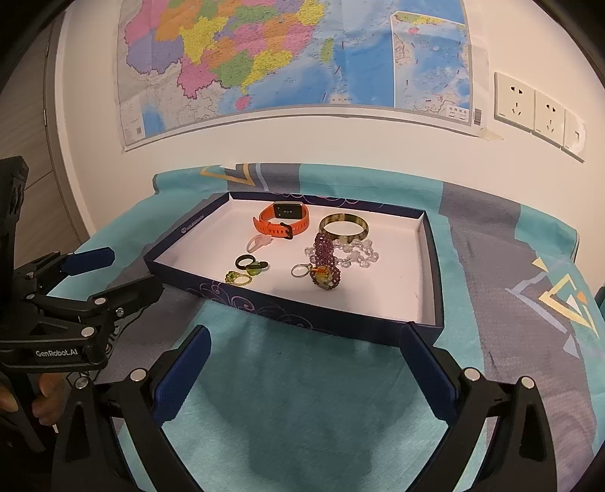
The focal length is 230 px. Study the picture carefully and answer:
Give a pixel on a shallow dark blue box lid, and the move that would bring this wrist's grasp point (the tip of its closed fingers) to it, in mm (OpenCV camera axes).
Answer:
(265,303), offset (-31, -4, 47)

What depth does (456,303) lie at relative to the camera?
0.605 feet

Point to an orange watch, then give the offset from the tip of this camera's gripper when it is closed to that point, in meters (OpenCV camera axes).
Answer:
(282, 223), offset (-0.026, -0.081, 0.143)

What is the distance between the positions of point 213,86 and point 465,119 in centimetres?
47.7

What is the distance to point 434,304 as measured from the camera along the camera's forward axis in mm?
165

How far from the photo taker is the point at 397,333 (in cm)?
14.9

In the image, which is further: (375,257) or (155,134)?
(155,134)

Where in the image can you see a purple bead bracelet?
[325,261]

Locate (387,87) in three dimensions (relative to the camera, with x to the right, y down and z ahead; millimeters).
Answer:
(133, -276, 275)

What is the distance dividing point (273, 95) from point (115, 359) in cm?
45.3

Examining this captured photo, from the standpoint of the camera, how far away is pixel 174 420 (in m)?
0.116

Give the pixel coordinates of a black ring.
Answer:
(244,262)

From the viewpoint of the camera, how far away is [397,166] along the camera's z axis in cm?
35.0

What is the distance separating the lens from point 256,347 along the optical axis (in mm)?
168

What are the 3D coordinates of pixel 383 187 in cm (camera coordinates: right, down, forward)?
(13.5, -12.5, 36.0)

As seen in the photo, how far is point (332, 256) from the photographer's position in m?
0.229

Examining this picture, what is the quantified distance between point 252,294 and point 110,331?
0.356ft

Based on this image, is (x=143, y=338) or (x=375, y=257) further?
(x=375, y=257)

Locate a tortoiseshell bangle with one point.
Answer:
(343, 226)

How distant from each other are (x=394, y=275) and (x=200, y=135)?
0.492m

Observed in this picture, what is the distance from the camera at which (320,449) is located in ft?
0.346

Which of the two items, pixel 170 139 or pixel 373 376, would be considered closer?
pixel 373 376
